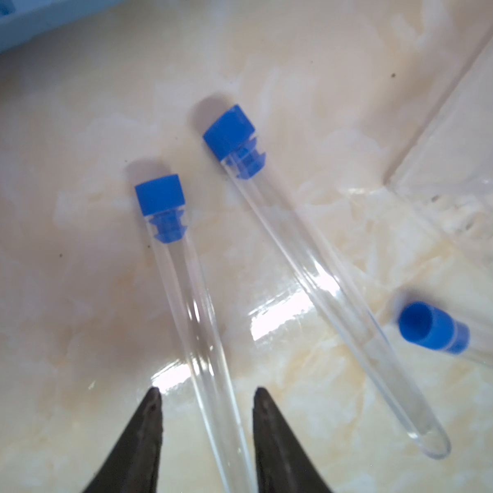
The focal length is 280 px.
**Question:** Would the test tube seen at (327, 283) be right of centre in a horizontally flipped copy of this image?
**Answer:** no

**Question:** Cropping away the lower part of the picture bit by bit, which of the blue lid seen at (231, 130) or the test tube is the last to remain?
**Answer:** the blue lid

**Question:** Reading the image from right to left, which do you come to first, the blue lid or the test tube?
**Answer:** the test tube

